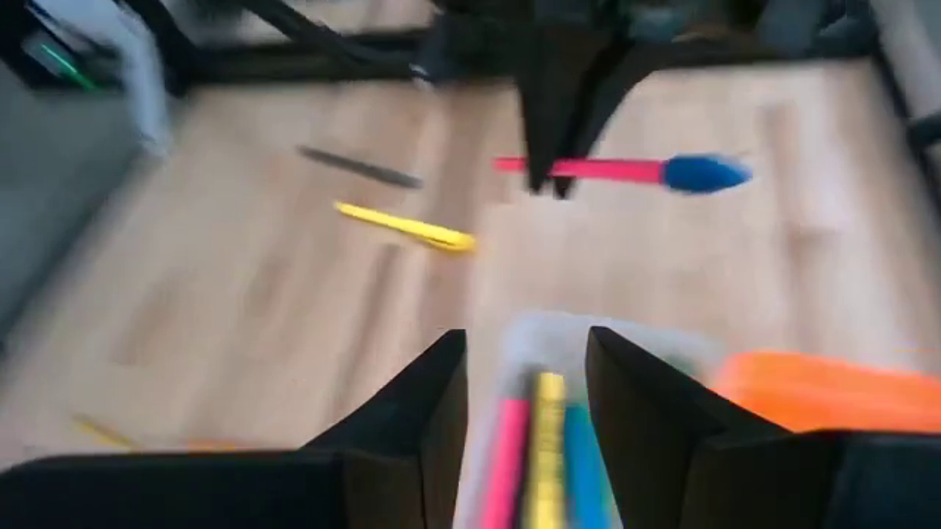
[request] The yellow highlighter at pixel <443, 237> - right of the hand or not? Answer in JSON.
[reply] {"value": false}
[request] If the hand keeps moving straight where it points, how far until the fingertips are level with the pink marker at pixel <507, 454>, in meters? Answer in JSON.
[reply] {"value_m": 0.139}
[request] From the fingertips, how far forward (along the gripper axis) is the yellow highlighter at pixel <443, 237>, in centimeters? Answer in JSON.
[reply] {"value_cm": 28.1}
